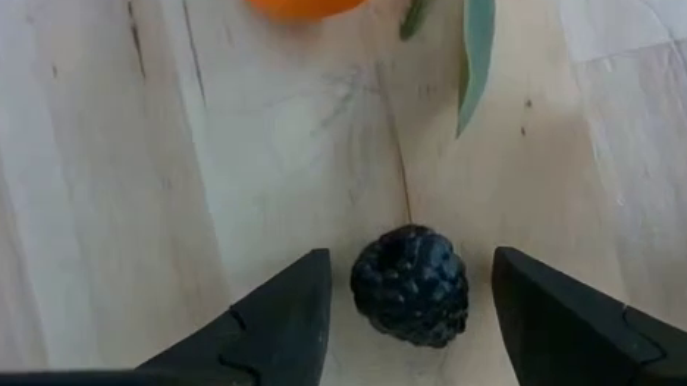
Prompt: Once the picture is rotated 180 degrees, which would have the larger top-origin y pixel value, the green leaf or the black berry?
Response: The green leaf.

Prompt: For a loop over y counting up from 0 in top-left-origin pixel coordinates, which is reached first, the black berry or the green leaf?
Response: The green leaf.

